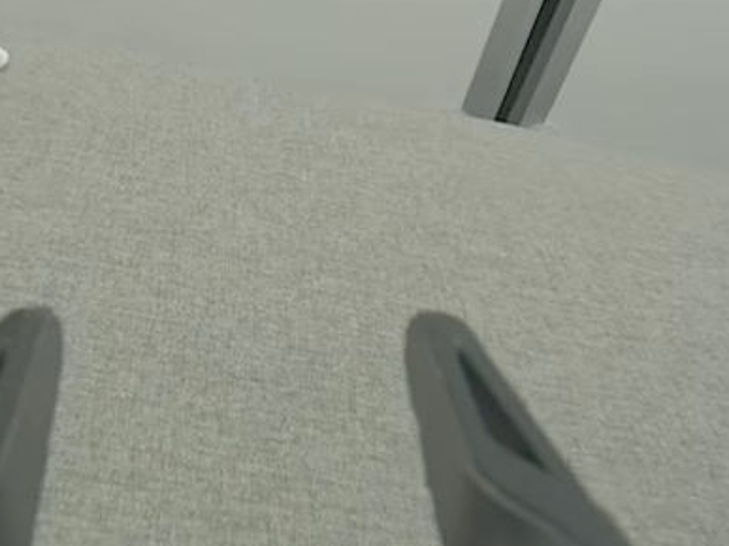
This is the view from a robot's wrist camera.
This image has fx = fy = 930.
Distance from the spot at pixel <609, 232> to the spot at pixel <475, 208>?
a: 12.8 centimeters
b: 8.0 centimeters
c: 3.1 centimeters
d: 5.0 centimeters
d
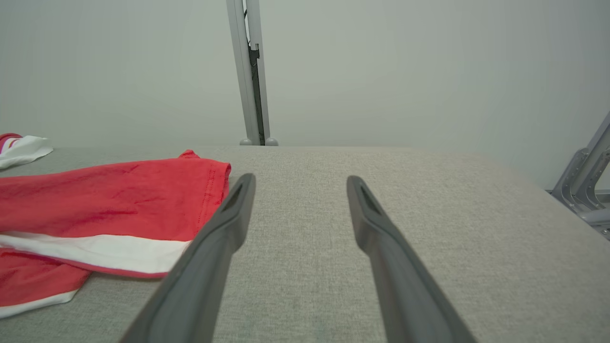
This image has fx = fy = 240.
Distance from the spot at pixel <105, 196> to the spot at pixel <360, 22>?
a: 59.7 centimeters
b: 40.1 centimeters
a
